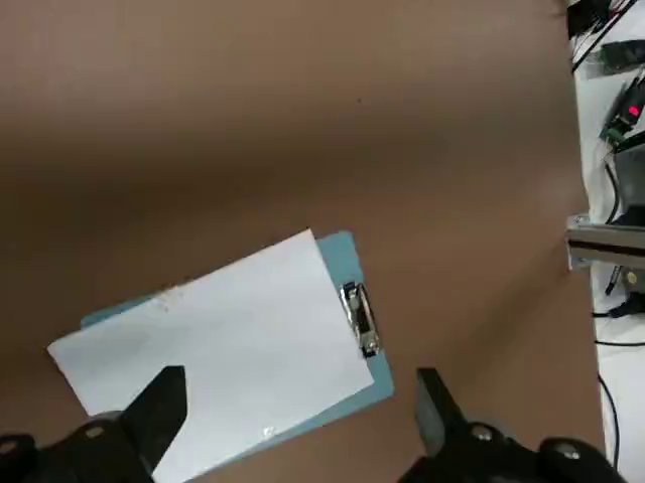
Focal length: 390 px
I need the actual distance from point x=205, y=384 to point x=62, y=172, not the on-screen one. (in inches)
10.6
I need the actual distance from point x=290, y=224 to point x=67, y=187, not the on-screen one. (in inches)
9.1
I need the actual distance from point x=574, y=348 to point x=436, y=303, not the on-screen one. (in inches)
9.4
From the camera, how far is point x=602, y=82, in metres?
0.528
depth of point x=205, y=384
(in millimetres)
444
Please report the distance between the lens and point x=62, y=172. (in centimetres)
38.9
